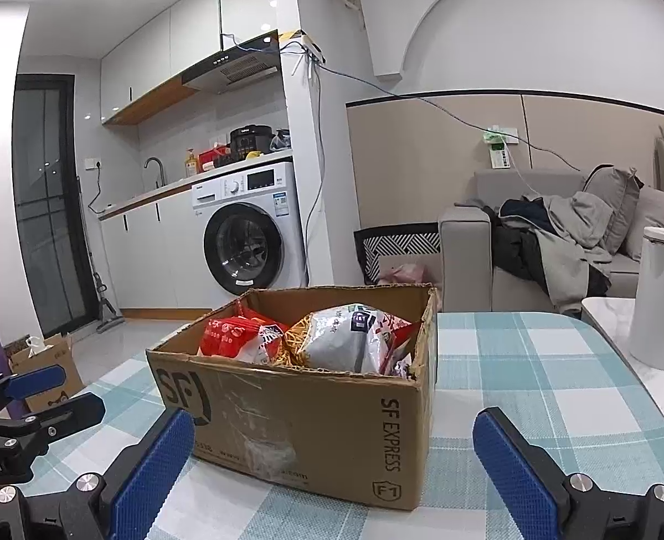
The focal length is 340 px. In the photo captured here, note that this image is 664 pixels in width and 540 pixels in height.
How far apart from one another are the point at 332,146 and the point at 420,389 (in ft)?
6.26

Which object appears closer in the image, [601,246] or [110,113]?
[601,246]

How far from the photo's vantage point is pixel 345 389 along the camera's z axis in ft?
0.59

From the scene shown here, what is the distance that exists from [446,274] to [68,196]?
302.0 cm

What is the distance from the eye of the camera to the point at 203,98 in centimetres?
250.4

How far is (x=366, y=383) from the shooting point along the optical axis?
0.17m

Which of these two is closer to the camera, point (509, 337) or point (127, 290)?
point (509, 337)

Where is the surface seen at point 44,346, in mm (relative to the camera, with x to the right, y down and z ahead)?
(-1440, 319, 1209)

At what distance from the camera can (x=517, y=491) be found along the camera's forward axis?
0.07 meters

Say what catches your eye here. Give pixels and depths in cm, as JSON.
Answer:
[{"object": "noodle-snack bag", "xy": [346, 338], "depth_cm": 21.1}, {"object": "teal checked cloth", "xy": [512, 354], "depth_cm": 39.1}, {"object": "red bag", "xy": [230, 335], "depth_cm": 26.0}, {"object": "open cardboard SF box", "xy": [318, 421], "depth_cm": 19.5}]

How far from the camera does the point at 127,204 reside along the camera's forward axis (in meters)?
2.38

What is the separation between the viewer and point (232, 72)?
2.14 m

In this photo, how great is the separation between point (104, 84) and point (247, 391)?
3.67 m

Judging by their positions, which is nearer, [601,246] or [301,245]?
[601,246]

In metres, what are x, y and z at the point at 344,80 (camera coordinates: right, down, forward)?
(0.080, -1.312, 2.075)

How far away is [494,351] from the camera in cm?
40.8

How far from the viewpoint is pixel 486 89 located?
1.93 m

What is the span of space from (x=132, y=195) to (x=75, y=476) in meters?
3.27
